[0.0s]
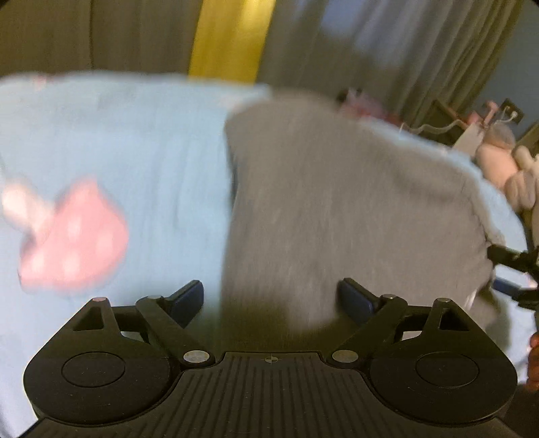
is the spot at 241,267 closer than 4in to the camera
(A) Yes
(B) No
(B)
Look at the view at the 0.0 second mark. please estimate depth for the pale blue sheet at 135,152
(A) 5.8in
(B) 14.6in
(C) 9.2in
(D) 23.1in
(C)
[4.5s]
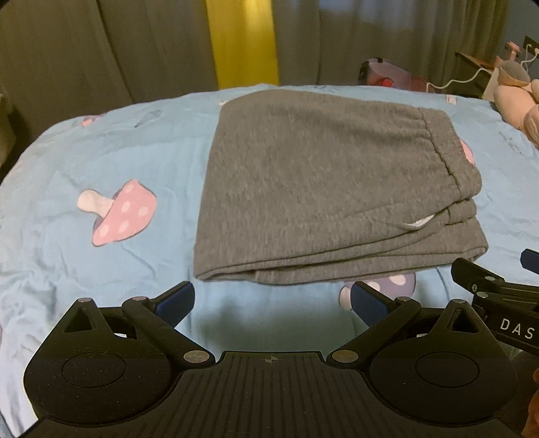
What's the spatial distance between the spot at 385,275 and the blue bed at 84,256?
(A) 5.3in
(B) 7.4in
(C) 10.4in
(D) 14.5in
(D)
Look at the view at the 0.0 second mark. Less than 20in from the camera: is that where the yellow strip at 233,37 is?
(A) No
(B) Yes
(A)
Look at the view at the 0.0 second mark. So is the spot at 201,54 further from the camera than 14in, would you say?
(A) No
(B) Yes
(B)
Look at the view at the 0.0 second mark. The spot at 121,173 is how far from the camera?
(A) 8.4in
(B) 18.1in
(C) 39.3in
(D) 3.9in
(A)
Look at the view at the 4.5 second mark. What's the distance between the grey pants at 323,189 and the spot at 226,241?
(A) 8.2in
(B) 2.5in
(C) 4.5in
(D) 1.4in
(C)
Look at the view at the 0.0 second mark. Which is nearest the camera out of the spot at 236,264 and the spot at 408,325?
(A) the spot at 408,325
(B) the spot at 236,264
(A)
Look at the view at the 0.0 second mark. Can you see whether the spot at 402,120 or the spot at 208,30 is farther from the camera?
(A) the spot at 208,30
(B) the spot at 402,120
(B)
